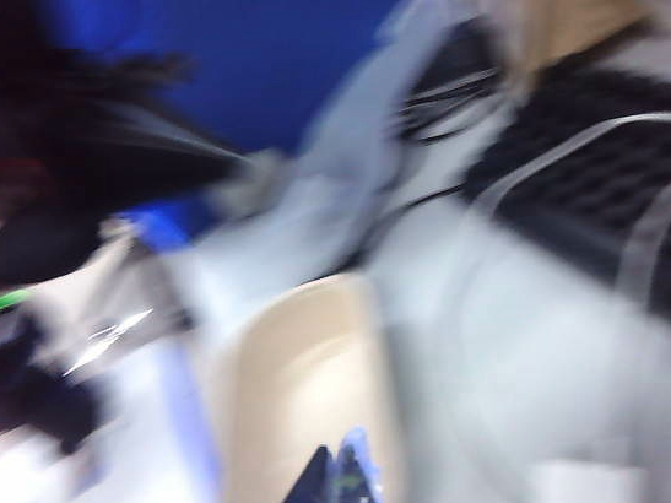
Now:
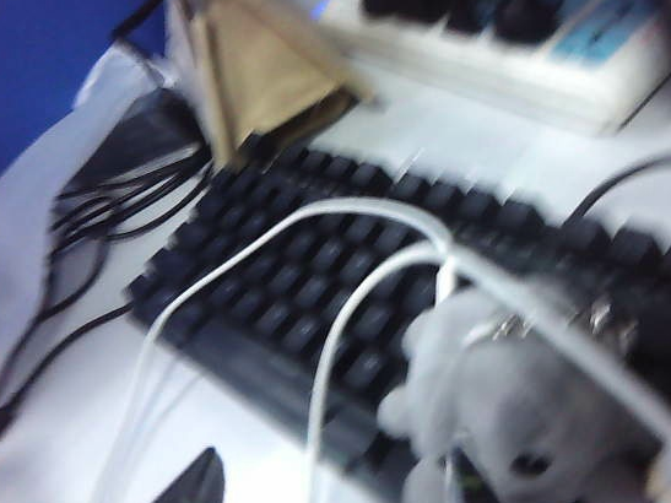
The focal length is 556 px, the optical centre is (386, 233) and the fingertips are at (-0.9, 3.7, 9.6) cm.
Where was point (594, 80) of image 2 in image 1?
out of view
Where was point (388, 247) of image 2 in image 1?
out of view
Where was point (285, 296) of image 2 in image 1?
[598, 184]
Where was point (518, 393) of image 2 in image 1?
out of view
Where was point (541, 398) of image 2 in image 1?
out of view
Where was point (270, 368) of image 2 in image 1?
[584, 236]
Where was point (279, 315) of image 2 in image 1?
[594, 197]
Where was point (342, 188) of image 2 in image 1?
[652, 101]
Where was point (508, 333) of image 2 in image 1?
out of view
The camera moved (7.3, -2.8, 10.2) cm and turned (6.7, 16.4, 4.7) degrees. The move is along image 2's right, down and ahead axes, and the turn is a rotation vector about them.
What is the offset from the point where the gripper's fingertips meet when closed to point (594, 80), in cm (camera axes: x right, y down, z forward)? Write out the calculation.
In image 1: out of view, so can't triangulate
Estimated depth: about 29.3 cm
Right of the camera = (x - centre x) * depth / focal length = (594 - 386) * 29.3 / 556 = 11.0 cm
Down from the camera = (y - centre y) * depth / focal length = (80 - 233) * 29.3 / 556 = -8.1 cm
Offset = (right, down, depth) - fingertips = (11.0, -8.1, 29.3) - (-0.9, 3.7, 9.6) = (11.9, -11.8, 19.7) cm
Is that point where the fingertips would close? no
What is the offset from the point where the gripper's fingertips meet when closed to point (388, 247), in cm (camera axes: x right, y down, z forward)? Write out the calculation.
In image 1: out of view, so can't triangulate
Estimated depth: about 25.0 cm
Right of the camera = (x - centre x) * depth / focal length = (388 - 386) * 25.0 / 556 = 0.1 cm
Down from the camera = (y - centre y) * depth / focal length = (247 - 233) * 25.0 / 556 = 0.6 cm
Offset = (right, down, depth) - fingertips = (0.1, 0.6, 25.0) - (-0.9, 3.7, 9.6) = (1.0, -3.1, 15.4) cm
Is that point where the fingertips would close? no
